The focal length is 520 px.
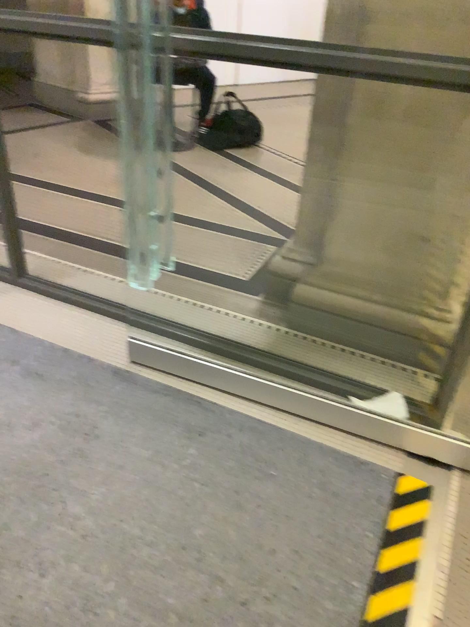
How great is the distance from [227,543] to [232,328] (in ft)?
3.42

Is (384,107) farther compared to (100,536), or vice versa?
(384,107)

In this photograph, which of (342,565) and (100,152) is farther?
(100,152)

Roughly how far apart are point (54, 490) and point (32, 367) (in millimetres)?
599

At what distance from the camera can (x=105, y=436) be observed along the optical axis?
1738 mm

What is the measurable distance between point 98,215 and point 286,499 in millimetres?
2348

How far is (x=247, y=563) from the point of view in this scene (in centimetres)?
139

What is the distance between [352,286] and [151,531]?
4.18ft

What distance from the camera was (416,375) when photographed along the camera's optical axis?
2.15m

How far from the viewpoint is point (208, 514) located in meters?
1.51

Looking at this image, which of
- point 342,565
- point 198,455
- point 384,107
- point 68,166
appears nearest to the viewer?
point 342,565

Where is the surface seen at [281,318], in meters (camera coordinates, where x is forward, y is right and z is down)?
(2.40, 0.22, 0.05)

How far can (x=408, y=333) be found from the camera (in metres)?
2.14

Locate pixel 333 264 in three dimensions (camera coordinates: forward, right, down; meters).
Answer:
(2.23, 0.42, -0.18)

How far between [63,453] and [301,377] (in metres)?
0.90

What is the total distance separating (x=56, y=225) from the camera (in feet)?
10.4

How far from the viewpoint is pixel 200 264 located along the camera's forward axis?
114 inches

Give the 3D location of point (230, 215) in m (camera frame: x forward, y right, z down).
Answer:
(3.43, -0.03, -0.60)

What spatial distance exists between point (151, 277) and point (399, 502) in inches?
46.0

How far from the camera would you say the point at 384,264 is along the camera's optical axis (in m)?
2.12

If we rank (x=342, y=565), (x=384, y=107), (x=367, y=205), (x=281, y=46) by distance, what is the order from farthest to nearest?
(x=367, y=205) → (x=384, y=107) → (x=281, y=46) → (x=342, y=565)

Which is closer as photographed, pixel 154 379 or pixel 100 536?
pixel 100 536

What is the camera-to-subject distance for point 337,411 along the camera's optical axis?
180 centimetres
